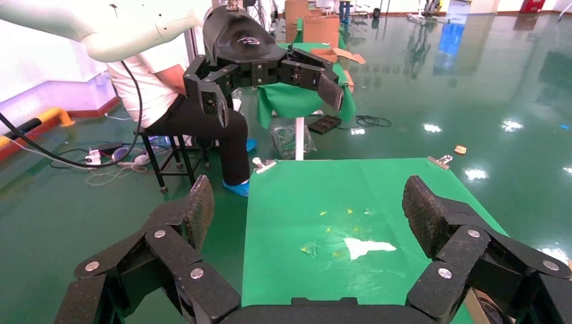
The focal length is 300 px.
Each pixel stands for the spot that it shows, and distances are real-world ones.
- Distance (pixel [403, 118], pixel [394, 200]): 1.9 metres
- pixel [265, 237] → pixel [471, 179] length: 1.6 metres
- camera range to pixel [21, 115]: 1.8 metres
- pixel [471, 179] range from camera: 1.8 metres
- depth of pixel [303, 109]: 1.6 metres
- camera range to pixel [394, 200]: 0.8 metres
